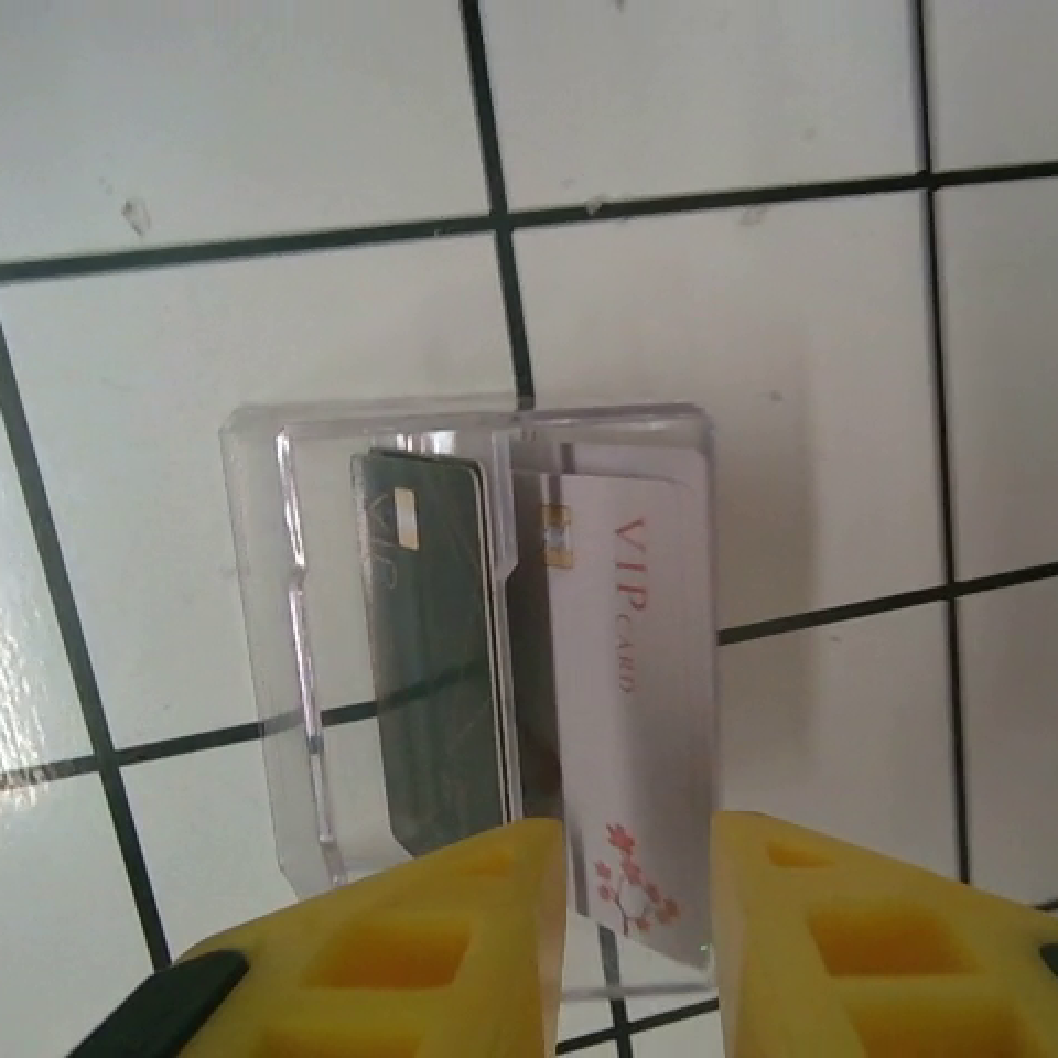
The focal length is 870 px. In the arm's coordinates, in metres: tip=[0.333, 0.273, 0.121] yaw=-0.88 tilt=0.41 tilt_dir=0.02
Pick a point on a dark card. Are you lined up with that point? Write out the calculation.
Dark card: at (433, 662)
Where the gripper would land: (537, 678)
Offset right in the picture ≈ -0.018 m
Offset up in the picture ≈ 0.002 m
Picture right, in the arm's axes = (cos(yaw), sin(yaw)) = (cos(-0.88), sin(-0.88)) = (0.637, -0.771)
Picture up, in the arm's axes = (-sin(yaw), cos(yaw)) = (0.771, 0.637)
Move = offset right · picture right + offset up · picture up = -0.018 · (0.637, -0.771) + 0.002 · (0.771, 0.637) = (-0.010, 0.015) m
Target = tip + move = (0.333, 0.273) + (-0.010, 0.015) = (0.323, 0.288) m
Length of the move = √((-0.010)² + 0.015²) = 0.018 m
Lined up (within 0.02 m)? 0.018 < 0.02, so yes
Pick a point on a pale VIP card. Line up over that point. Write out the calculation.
Pale VIP card: at (631, 662)
Where the gripper would land: (537, 678)
Offset right in the picture ≈ 0.014 m
Offset up in the picture ≈ 0.006 m
Picture right, in the arm's axes = (cos(yaw), sin(yaw)) = (cos(-0.88), sin(-0.88)) = (0.637, -0.771)
Picture up, in the arm's axes = (-sin(yaw), cos(yaw)) = (0.771, 0.637)
Move = offset right · picture right + offset up · picture up = 0.014 · (0.637, -0.771) + 0.006 · (0.771, 0.637) = (0.014, -0.007) m
Target = tip + move = (0.333, 0.273) + (0.014, -0.007) = (0.347, 0.266) m
Length of the move = √(0.014² + (-0.007)²) = 0.016 m
Lined up to begin with (within 0.02 m)? 0.016 < 0.02, so yes
